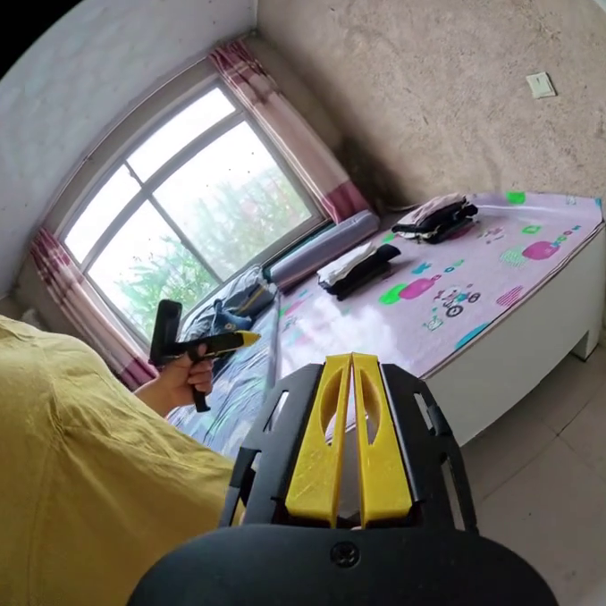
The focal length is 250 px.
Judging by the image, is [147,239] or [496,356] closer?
[496,356]

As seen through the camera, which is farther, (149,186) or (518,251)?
(149,186)

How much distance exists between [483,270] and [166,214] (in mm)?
2840

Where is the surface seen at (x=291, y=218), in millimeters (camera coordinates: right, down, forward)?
(-134, -899, 2664)

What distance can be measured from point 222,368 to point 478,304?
4.739 feet

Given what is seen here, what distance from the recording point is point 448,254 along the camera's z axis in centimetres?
105.5

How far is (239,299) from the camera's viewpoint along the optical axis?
1.99 meters

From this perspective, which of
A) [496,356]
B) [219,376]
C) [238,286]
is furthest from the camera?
[238,286]

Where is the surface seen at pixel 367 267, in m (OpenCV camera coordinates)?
(0.338, -0.194, 1.316)

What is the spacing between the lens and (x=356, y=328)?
1.02 m

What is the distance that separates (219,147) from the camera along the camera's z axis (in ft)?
7.69

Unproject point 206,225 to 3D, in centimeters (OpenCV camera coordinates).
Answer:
(-103.6, -84.2, 259.9)

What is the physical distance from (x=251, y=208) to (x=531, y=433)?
114.64 inches

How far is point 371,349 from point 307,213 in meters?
2.14

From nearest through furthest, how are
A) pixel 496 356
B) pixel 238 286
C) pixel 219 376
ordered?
pixel 496 356, pixel 219 376, pixel 238 286

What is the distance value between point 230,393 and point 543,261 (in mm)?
1457

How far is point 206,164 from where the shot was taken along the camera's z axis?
7.833 feet

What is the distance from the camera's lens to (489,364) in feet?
2.01

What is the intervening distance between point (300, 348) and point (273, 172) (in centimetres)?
207.2

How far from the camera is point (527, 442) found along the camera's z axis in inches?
28.53

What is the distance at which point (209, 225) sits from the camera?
2606 mm

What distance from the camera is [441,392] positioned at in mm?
613

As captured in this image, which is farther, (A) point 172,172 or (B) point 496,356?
(A) point 172,172
